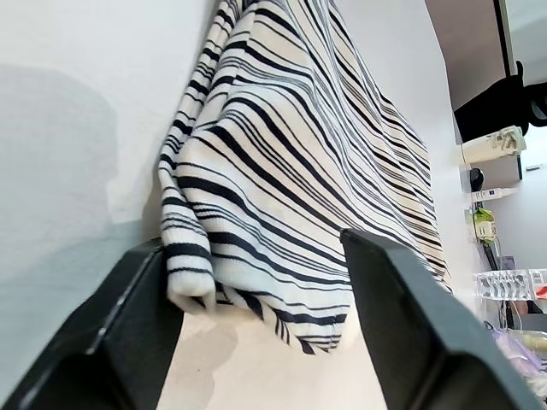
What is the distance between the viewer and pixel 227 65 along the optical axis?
112mm

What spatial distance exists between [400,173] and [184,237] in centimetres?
25.2

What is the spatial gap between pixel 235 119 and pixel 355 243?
0.214 feet

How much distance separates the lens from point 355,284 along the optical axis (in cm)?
8.6

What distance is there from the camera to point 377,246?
0.244ft

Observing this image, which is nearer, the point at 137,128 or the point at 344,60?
the point at 137,128

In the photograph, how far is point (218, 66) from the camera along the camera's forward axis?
0.114 meters

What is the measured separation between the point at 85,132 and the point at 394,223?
23.3cm

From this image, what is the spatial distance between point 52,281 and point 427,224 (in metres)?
0.324

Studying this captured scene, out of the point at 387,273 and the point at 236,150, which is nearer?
the point at 387,273

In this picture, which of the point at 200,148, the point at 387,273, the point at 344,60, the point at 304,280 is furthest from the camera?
the point at 344,60

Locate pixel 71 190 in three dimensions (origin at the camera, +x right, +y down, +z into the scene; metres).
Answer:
(-0.060, -0.009, 0.077)

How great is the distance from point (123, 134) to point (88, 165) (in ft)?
0.052

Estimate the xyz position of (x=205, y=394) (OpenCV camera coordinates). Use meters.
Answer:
(-0.025, 0.066, 0.098)

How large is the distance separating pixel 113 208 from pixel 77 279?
0.076ft

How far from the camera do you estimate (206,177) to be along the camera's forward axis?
0.089m

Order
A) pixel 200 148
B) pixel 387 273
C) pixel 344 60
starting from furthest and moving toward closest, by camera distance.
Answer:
pixel 344 60, pixel 200 148, pixel 387 273

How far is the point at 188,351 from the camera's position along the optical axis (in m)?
0.094

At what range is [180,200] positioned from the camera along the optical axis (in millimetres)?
84

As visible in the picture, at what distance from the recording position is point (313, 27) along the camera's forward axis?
159 mm

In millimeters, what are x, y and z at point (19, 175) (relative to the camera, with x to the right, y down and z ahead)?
(-69, -12, 70)

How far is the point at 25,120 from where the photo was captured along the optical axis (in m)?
0.071

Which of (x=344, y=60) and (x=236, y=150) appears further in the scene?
(x=344, y=60)
